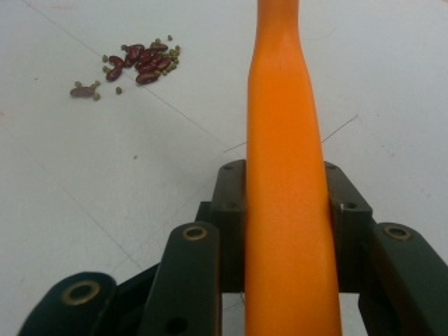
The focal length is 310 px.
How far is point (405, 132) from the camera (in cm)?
22.6
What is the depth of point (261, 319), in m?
0.068
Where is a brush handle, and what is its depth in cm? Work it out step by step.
Location: (283, 126)
Edge pixels: (246, 169), (325, 167)
Size in pixels = √((325 − 246)² + (169 − 167)²) = 79 px
Physical size ≈ 2.3 cm
Depth = focal length × physical size / size in pixels = 310 × 2.3 / 79 = 9.0 cm
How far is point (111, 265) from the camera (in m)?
0.166
